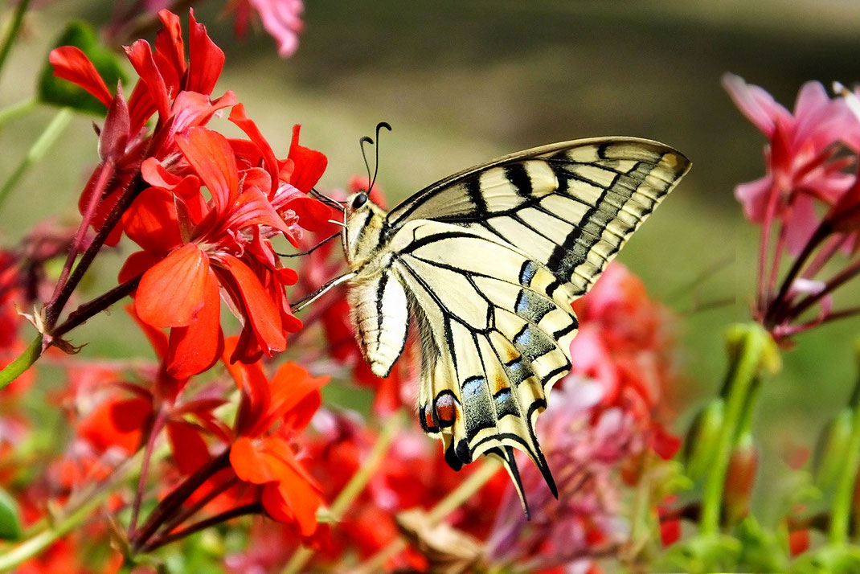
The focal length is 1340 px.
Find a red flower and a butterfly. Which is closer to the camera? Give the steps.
Red flower: pixel (215, 248), depth ≈ 14.5 cm
Butterfly: pixel (496, 280), depth ≈ 20.1 cm
Compare the depths: 14.5 < 20.1
Closer: red flower
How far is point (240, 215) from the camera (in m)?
0.144
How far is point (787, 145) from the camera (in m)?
0.187
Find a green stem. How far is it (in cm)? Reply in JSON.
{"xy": [733, 418], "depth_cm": 18.3}
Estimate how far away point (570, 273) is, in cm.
19.2
